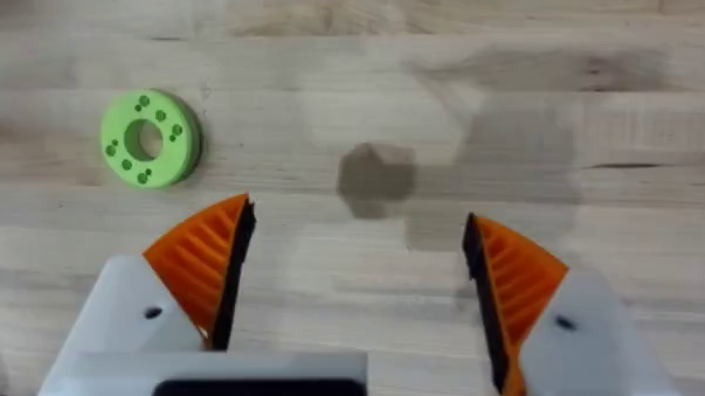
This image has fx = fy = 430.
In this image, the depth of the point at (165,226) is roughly 42.1 centimeters.
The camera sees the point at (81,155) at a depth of 41.9 centimeters.
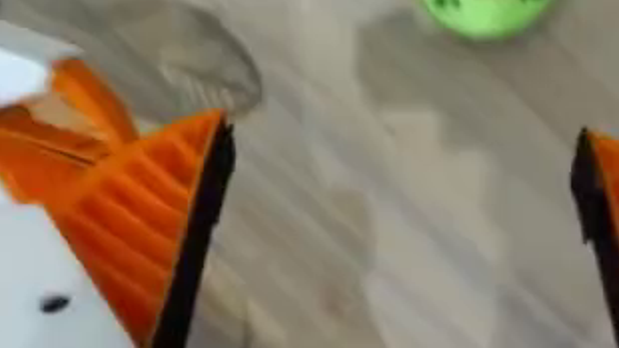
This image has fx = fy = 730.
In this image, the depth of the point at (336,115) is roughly 48.6 centimeters.
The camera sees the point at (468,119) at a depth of 46.9 centimeters.
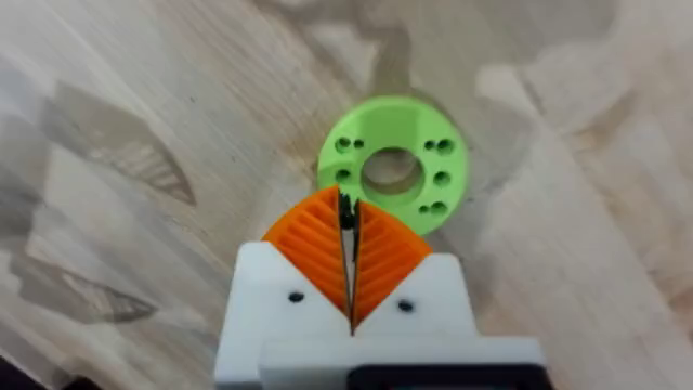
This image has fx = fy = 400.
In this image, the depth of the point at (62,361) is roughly 32.9 centimeters.
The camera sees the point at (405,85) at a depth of 23.0 centimeters.
